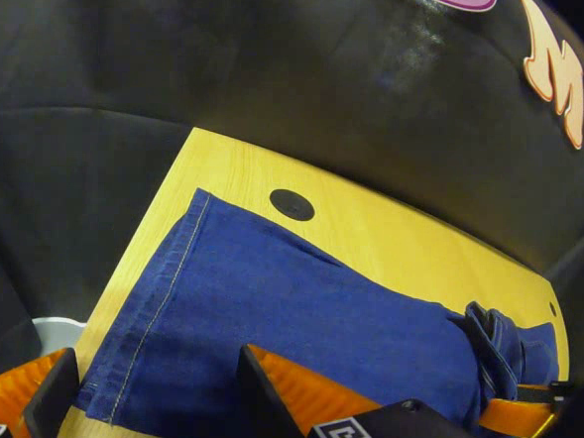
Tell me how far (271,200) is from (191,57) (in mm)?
183

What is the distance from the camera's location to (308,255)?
24.8 centimetres

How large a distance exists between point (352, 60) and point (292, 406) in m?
0.33

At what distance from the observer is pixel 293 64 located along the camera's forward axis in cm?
29.5

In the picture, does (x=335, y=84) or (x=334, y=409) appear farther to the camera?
(x=335, y=84)

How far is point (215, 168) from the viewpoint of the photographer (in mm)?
291

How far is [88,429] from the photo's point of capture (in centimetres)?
8.9

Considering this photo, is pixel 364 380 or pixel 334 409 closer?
pixel 334 409

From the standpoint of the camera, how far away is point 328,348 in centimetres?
19.3

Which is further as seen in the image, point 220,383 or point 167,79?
point 167,79

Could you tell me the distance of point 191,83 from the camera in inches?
11.66

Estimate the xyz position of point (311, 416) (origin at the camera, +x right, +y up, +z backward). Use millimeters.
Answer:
(14, -73, -89)

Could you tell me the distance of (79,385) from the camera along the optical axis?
0.333ft

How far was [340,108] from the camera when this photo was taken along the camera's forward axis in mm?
331

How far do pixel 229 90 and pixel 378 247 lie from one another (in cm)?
23.5

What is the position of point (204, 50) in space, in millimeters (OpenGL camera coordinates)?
(-70, 194, -272)

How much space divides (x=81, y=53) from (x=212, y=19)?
0.475 feet

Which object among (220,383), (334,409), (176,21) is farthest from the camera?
(176,21)

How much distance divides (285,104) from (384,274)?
217 millimetres

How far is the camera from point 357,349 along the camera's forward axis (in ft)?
0.67

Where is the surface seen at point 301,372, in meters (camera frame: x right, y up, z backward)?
(0.010, -0.071, -0.121)

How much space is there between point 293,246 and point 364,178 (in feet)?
0.64

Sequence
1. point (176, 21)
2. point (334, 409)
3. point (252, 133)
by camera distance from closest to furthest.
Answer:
point (334, 409) → point (176, 21) → point (252, 133)
